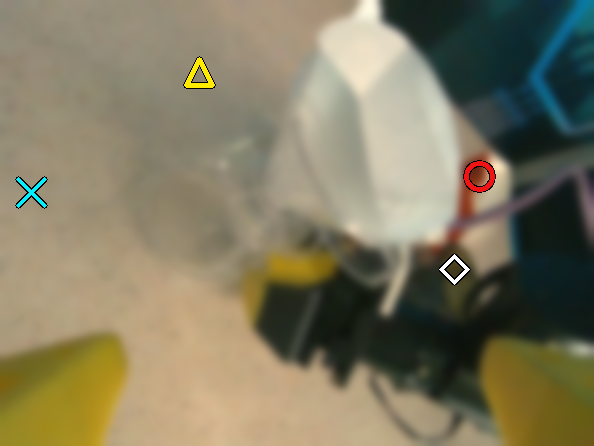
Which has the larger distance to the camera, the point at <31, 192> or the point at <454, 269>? point at <454, 269>
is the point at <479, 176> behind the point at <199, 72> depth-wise Yes.
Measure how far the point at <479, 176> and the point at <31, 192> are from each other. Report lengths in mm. 505
